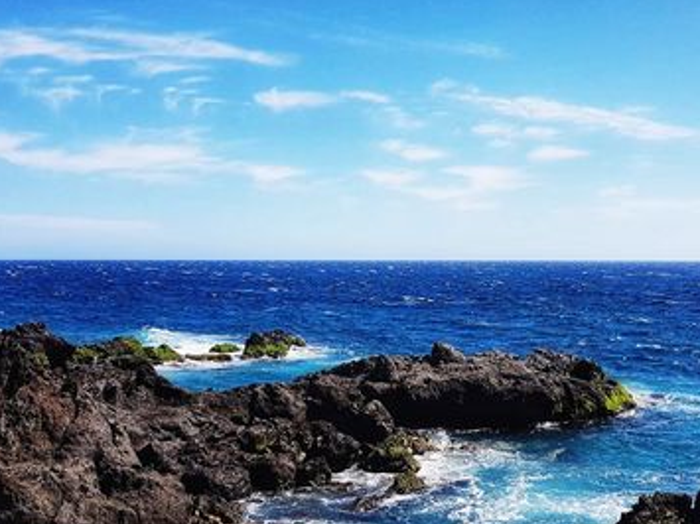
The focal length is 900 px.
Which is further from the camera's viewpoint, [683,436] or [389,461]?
[683,436]

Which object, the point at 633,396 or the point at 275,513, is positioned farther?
the point at 633,396

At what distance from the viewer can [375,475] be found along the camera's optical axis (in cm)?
4471

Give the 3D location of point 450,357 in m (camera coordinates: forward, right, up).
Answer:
(62.92, 7.12, -6.76)

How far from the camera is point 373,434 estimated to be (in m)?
50.1

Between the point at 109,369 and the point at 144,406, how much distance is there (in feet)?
20.2

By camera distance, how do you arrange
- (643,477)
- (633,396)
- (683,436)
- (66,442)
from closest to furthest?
(66,442) → (643,477) → (683,436) → (633,396)

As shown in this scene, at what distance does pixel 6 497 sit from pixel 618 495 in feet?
87.3

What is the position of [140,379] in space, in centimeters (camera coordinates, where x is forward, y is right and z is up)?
(5189, -1176, -665)

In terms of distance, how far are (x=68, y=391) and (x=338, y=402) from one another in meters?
16.5

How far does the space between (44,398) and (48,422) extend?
3.73ft

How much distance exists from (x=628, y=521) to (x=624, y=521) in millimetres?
220

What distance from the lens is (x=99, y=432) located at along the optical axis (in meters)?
38.9

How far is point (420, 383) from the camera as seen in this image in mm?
56864

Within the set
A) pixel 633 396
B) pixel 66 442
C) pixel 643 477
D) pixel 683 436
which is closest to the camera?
pixel 66 442

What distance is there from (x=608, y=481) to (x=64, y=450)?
25813 millimetres

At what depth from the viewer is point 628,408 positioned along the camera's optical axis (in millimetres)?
62548

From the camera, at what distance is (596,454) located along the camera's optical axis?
5002 cm

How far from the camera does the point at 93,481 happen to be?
34999 mm

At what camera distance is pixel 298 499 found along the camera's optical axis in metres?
40.9

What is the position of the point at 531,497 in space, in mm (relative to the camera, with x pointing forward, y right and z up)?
(41228, 8461, -10996)

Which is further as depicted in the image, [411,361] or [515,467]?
[411,361]

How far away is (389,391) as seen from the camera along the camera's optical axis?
184 ft
